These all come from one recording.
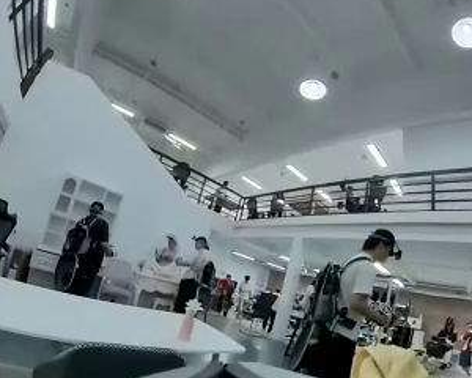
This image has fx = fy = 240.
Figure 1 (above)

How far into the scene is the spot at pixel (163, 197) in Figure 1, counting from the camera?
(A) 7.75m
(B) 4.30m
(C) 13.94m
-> B
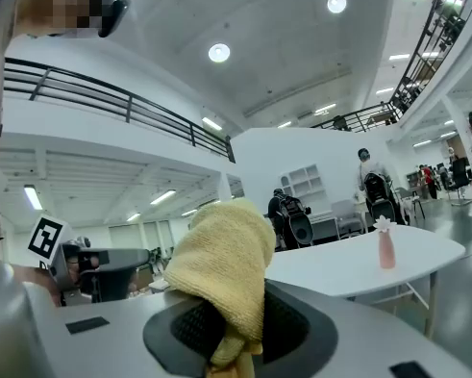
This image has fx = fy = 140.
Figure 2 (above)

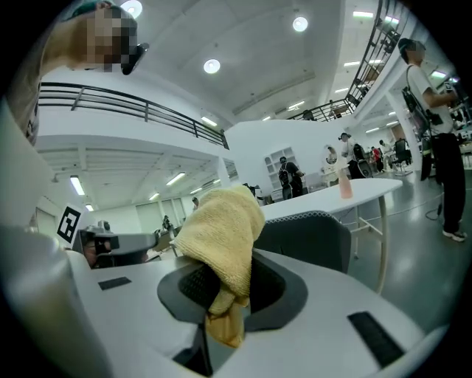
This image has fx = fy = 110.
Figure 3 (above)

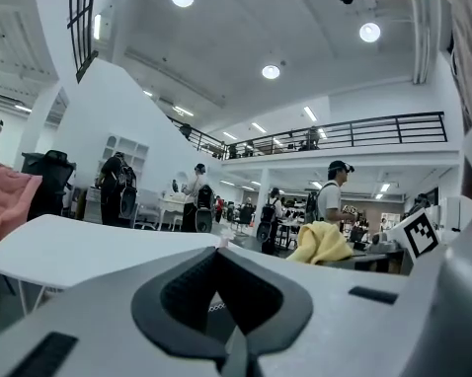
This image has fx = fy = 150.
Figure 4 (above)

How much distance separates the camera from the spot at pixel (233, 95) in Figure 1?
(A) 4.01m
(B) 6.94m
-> B
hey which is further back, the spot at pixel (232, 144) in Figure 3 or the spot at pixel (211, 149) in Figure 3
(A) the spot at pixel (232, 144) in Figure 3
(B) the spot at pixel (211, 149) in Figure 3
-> A
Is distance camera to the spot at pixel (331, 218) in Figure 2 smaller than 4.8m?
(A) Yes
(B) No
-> A
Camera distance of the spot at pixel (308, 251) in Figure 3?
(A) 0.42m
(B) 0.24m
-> B
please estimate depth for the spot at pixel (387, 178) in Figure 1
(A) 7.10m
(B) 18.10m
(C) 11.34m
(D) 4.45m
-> D
